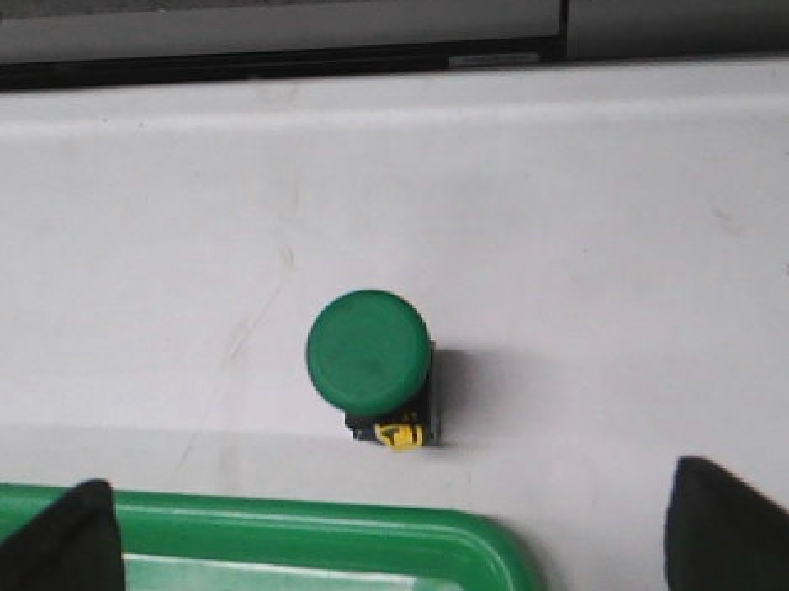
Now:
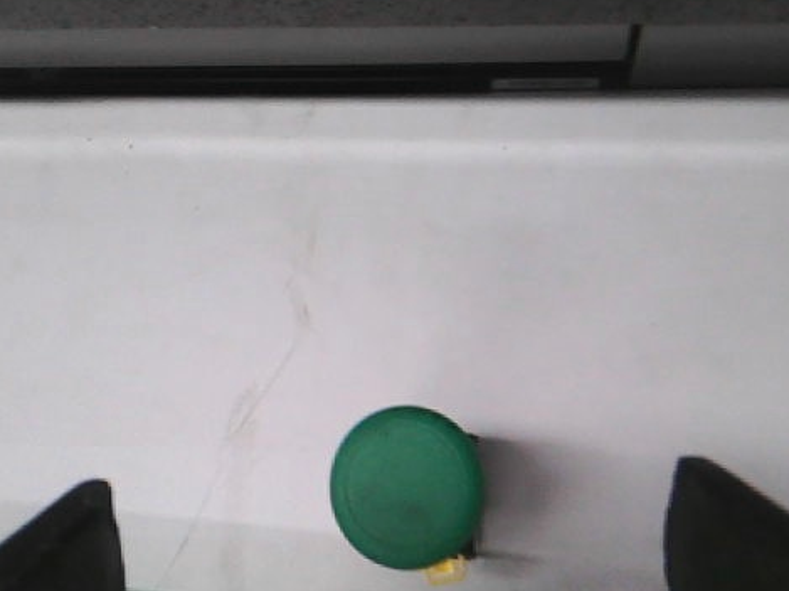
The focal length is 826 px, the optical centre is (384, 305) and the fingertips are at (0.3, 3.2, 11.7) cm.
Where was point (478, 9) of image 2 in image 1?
out of view
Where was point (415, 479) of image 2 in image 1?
[372, 341]
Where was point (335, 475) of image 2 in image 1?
[309, 345]
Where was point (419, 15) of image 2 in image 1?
out of view
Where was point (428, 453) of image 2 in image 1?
[383, 322]
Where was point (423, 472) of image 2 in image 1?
[379, 336]
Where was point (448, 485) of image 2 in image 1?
[399, 346]
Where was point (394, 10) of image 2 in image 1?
out of view
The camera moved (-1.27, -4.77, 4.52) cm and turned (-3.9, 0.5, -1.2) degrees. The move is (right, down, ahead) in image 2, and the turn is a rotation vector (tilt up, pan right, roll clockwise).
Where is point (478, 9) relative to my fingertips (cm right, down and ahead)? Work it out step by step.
In image 1: out of view, so can't triangulate
Depth ≈ 24.3 cm
Right of the camera = (x − centre x) × depth / focal length = (478 − 384) × 24.3 / 826 = 2.8 cm
Down from the camera = (y − centre y) × depth / focal length = (9 − 305) × 24.3 / 826 = -8.7 cm
From the fingertips = (right, down, depth) − fingertips = (2.8, -8.7, 24.3) − (0.3, 3.2, 11.7) = (2.5, -11.9, 12.6) cm
Between the fingers? no
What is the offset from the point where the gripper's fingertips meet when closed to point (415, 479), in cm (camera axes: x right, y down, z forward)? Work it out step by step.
In image 1: (372, 341)
Lens distortion: small
Without the rotation = (372, 341) rotated by (3.9, -0.5, 1.2) degrees = (365, 284)
Disparity in y = 284 − 479 = -195 px
Pixels from centre = 284 − 305 = -21 px
Depth = (focal length × move down − pixels from centre × move ahead) / disparity = (826 × (-4.77) − (-21) × 4.52) / (-195) = (-3940.02 − (-94.92)) / (-195) = -3845.1 / (-195) = 19.7 cm
Right of the camera = (x − centre x) × depth / focal length = (415 − 384) × 19.7 / 826 = 0.7 cm
Down from the camera = (y − centre y) × depth / focal length = (479 − 305) × 19.7 / 826 = 4.1 cm
From the fingertips = (right, down, depth) − fingertips = (0.7, 4.1, 19.7) − (0.3, 3.2, 11.7) = (0.4, 0.9, 8.0) cm
Between the fingers? no
